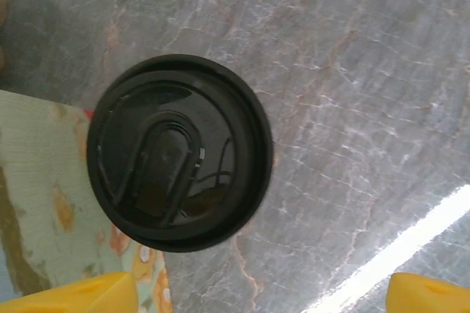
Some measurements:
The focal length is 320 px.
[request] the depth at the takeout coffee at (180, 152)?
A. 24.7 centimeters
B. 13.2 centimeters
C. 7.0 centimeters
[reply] B
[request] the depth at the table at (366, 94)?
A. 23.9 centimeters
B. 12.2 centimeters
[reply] A
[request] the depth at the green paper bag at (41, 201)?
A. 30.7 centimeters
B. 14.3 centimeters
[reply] B
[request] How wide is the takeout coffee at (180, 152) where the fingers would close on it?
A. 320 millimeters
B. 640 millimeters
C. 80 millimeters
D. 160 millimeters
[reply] C
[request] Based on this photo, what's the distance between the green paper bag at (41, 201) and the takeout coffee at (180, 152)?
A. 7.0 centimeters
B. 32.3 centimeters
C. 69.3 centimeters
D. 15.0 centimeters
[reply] A
